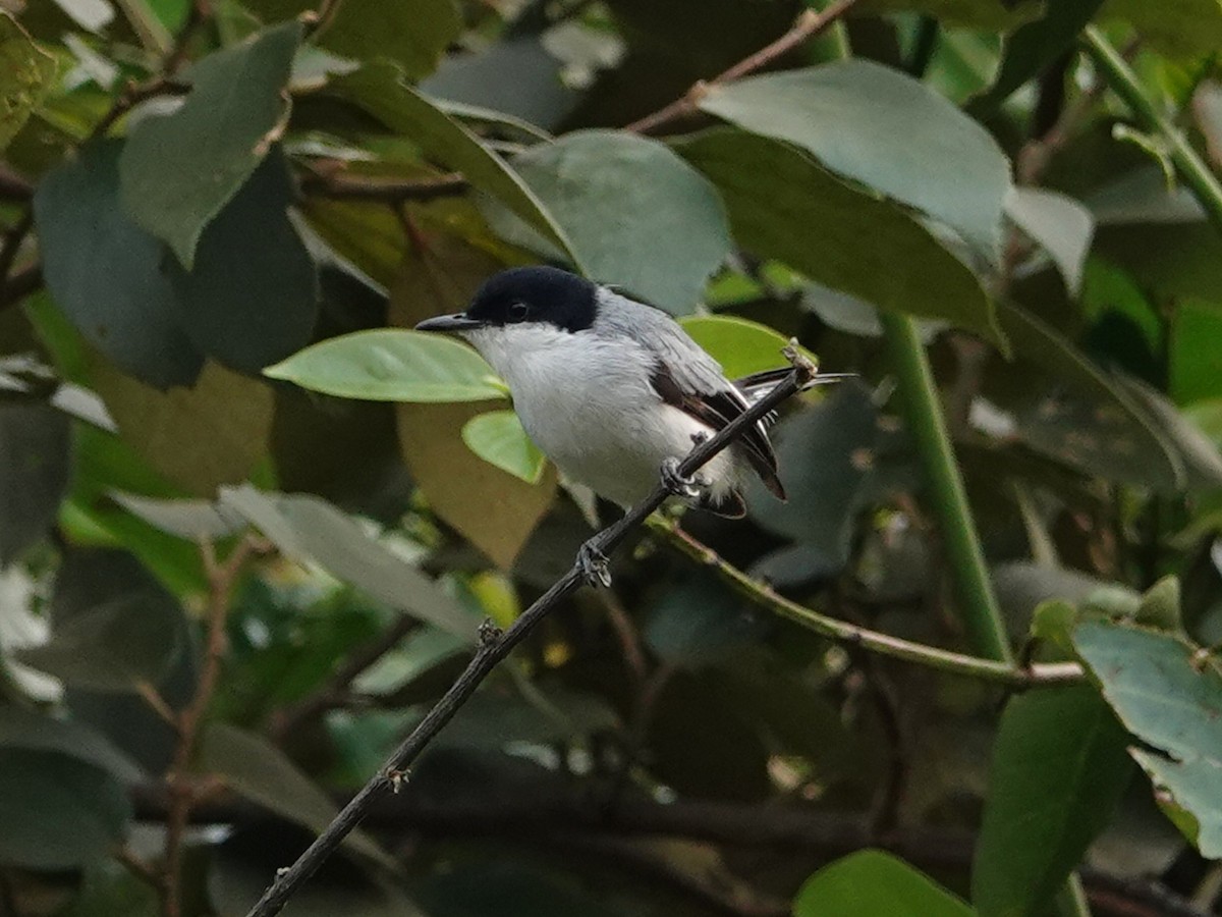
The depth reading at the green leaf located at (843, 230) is 43.2 cm.
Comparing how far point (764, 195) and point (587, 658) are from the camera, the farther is point (587, 658).
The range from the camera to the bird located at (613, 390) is 43.3 cm.
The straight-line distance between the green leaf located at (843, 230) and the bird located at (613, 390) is 4.8 cm.
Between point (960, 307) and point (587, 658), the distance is 17.6 cm.
